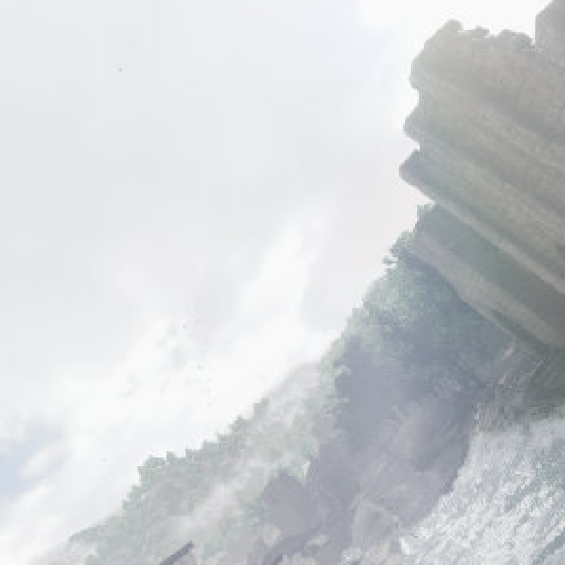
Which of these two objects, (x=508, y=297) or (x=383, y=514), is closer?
(x=508, y=297)

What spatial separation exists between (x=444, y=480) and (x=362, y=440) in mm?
31902

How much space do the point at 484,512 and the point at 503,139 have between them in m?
21.0

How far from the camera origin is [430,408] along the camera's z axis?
6139 centimetres

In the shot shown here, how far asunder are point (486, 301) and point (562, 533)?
54.7ft

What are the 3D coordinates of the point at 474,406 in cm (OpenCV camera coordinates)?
(1529, 950, 5390)

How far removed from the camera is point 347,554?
59.2 meters

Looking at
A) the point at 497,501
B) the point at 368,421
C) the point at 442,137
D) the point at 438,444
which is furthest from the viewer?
the point at 368,421

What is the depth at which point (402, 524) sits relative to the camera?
2114 inches

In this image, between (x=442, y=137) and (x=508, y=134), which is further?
(x=442, y=137)

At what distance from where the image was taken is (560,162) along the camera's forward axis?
21735mm

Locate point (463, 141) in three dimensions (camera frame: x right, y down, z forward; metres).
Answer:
(7.39, -6.10, 25.90)

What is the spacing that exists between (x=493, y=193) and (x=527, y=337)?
47.7 feet

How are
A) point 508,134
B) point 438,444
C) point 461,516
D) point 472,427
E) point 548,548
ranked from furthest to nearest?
point 438,444
point 472,427
point 461,516
point 548,548
point 508,134

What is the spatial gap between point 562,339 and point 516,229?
899 centimetres

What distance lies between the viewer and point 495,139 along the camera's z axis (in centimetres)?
2409

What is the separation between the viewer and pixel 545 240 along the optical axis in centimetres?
2817

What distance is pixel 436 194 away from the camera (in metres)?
31.4

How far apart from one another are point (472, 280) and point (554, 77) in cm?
1973

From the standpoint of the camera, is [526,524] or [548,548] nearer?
[548,548]

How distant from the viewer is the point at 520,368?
4657 cm

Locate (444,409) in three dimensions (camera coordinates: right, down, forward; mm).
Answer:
(14466, 11107, 60590)

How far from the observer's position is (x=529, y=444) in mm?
35400
